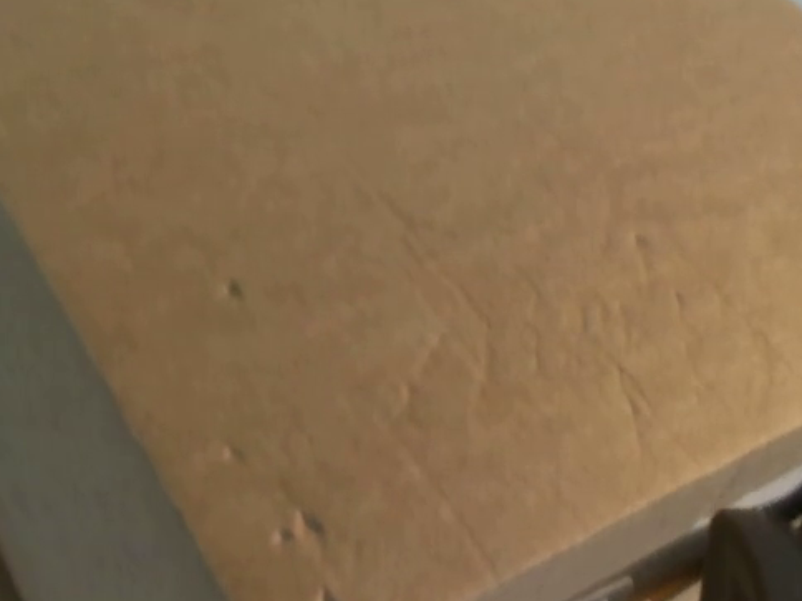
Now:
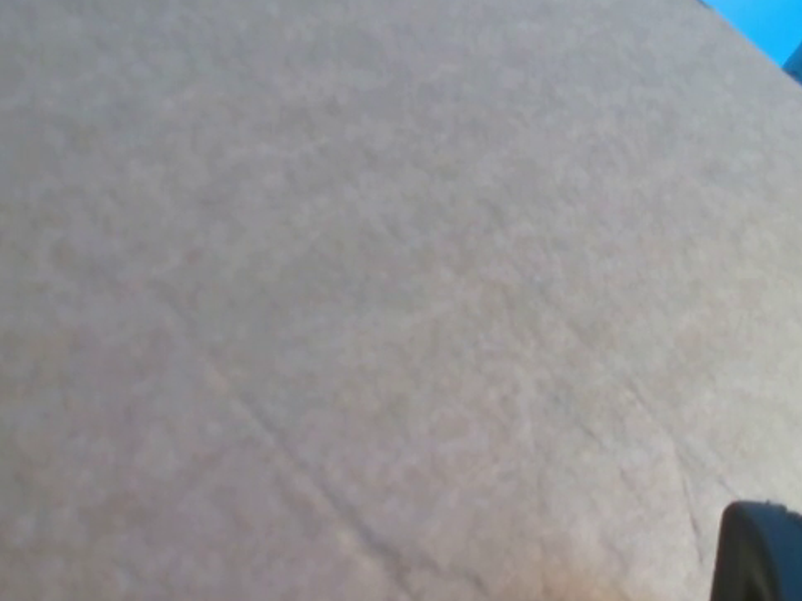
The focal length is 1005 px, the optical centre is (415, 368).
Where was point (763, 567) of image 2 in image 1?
on the gripper
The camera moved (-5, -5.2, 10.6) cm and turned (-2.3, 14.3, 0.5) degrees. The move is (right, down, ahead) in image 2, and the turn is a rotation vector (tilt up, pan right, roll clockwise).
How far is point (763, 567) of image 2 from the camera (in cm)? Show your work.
Match in image 1: it moves with the camera, so can't triangulate
Depth ≈ 9.9 cm
